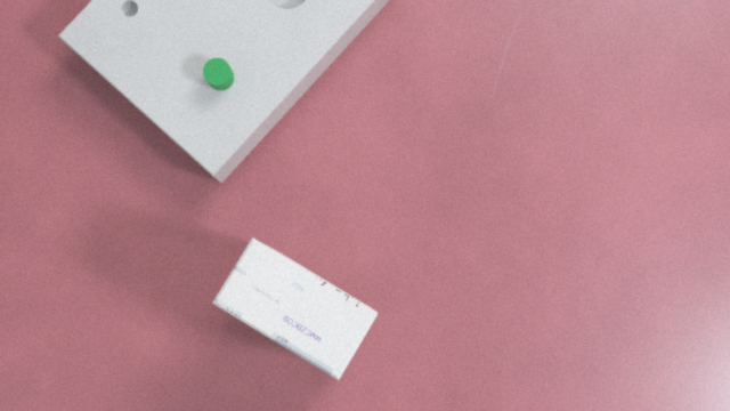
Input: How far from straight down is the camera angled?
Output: Approximately 6 degrees.
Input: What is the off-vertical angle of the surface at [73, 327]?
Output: Approximately 90 degrees.
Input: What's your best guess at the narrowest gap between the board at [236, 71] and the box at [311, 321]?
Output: Approximately 3.0 centimetres.
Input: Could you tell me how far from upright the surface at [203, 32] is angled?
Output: Approximately 90 degrees.
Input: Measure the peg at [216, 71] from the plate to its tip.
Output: Approximately 0.9 centimetres.
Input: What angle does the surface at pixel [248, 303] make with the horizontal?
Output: Approximately 0 degrees.
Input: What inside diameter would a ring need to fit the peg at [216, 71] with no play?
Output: Approximately 0.9 centimetres.
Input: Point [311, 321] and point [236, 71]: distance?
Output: Approximately 9.7 centimetres.
